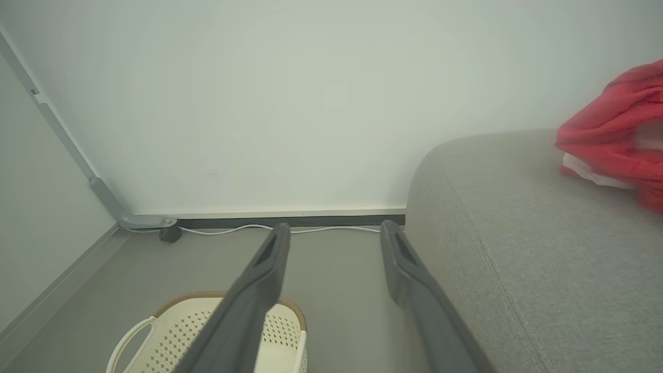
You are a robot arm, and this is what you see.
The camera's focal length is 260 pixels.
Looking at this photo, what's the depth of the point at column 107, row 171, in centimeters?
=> 79.4
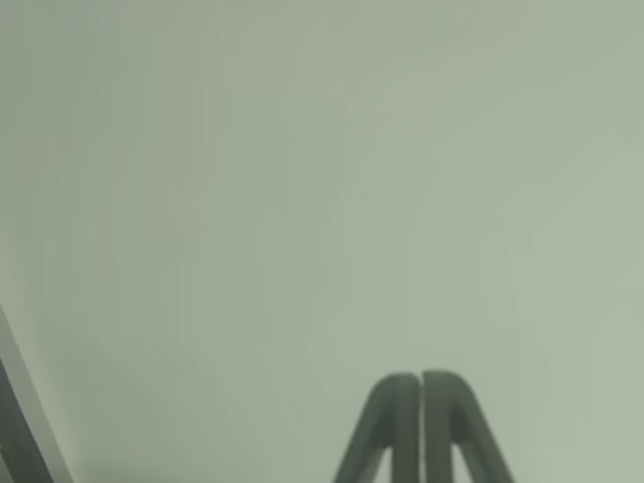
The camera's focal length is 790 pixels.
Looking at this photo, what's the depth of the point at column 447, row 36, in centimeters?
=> 60.4
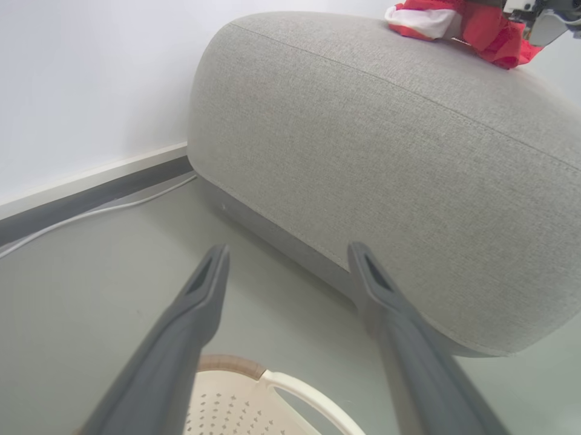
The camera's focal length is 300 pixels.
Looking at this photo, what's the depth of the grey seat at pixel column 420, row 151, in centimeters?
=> 28.5
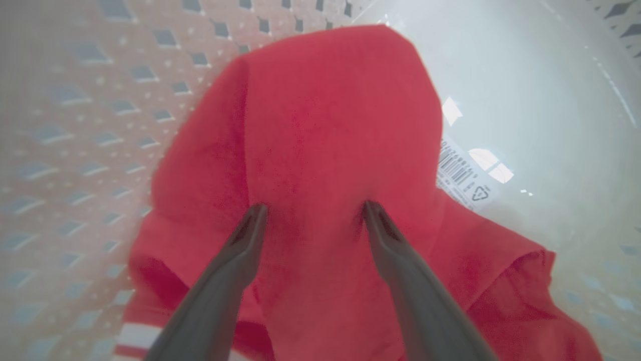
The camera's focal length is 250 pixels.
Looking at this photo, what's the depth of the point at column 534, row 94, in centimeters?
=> 13.5
